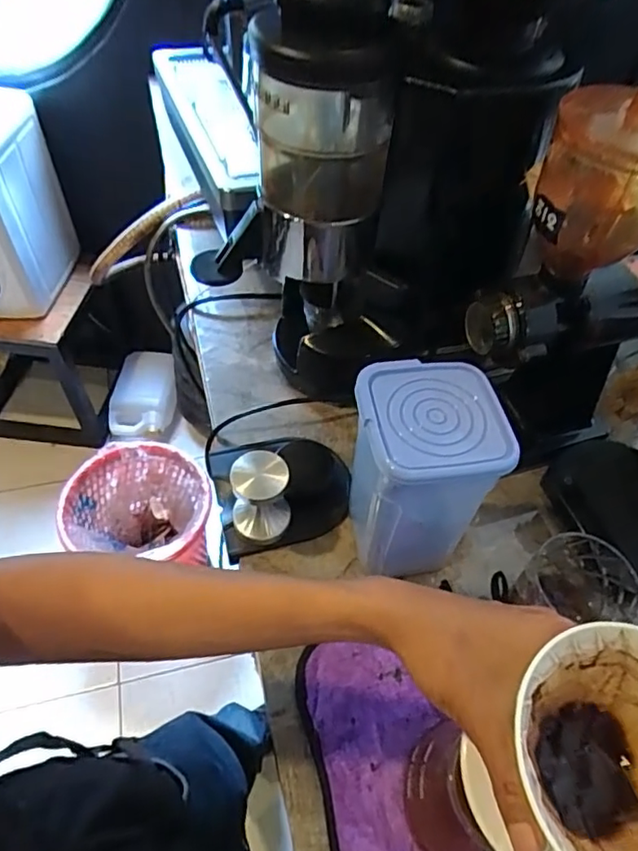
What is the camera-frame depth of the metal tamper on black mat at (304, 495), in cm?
55.6
